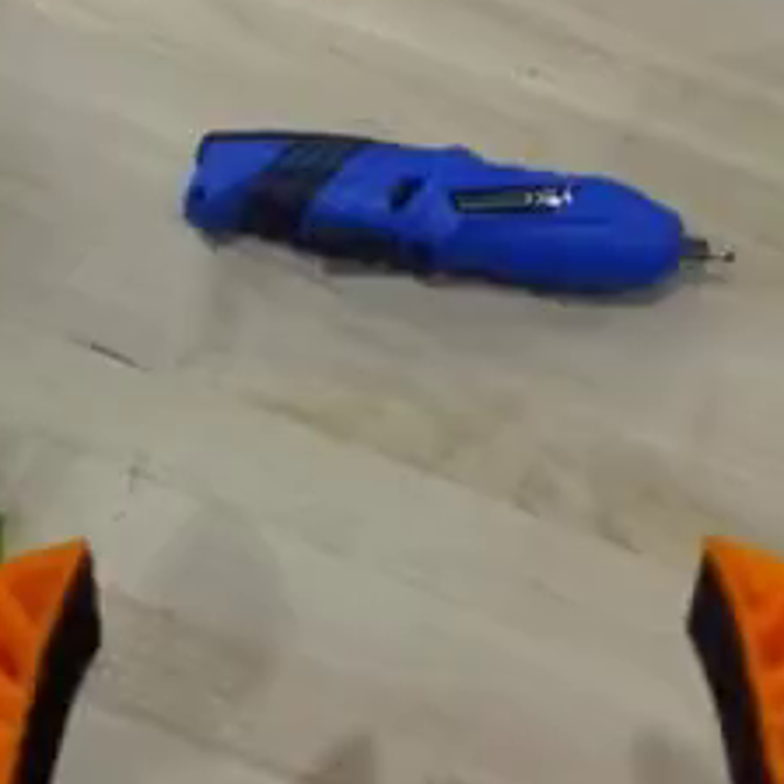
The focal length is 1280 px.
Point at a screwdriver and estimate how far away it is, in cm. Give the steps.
Position in the image: (439, 215)
Edges: (192, 177), (733, 252)
Size in pixels = sqrt((733 - 192)^2 + (252 - 177)^2) = 546 px
Real size ≈ 24.0 cm
Depth = focal length * real size / size in pixels = 1280 * 24.0 / 546 = 56.3 cm
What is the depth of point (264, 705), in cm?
51.5
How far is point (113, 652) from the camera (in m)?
0.52
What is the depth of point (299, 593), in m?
0.53
